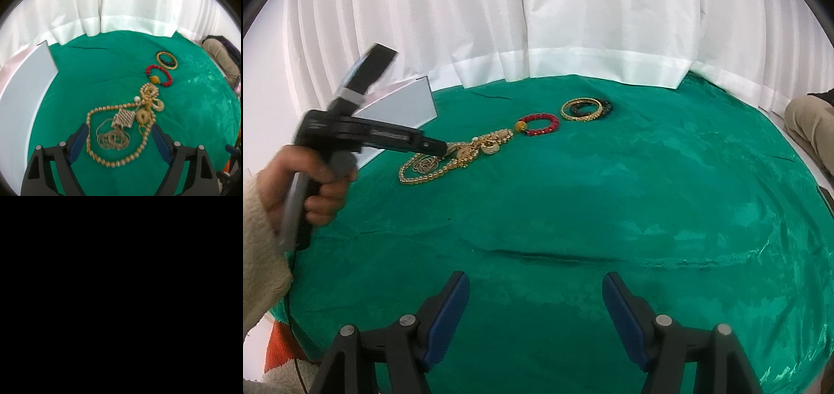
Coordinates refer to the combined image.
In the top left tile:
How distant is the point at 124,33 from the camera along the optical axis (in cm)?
33.2

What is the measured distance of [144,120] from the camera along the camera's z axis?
14.3cm

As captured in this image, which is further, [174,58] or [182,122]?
[174,58]

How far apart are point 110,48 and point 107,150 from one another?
11.00 inches

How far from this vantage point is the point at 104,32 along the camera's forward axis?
342 millimetres

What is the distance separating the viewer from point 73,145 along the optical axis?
2.65 inches

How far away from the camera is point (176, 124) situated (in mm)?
140

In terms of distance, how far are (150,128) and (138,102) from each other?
49 millimetres

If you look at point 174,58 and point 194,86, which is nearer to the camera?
point 194,86

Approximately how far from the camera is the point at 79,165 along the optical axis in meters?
0.102

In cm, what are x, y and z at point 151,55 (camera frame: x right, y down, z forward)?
(9.6, -13.3, 24.9)

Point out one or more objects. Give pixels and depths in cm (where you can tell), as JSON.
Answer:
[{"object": "beaded gold necklace", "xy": [90, 132]}, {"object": "red bead bracelet", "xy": [159, 75]}, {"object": "thin chain", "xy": [113, 139]}, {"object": "square gold pendant", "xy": [124, 118], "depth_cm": 13.8}, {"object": "white open box", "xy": [22, 90]}, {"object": "gold bangle", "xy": [166, 60]}]

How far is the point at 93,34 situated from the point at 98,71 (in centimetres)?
26.1

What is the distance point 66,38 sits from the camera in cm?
29.4

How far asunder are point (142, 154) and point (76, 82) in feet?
0.610

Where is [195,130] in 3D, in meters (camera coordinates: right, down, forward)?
(0.149, 0.060, 0.131)

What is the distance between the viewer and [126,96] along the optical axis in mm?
169

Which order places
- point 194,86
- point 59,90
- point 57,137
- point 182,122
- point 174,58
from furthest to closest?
1. point 174,58
2. point 194,86
3. point 59,90
4. point 182,122
5. point 57,137
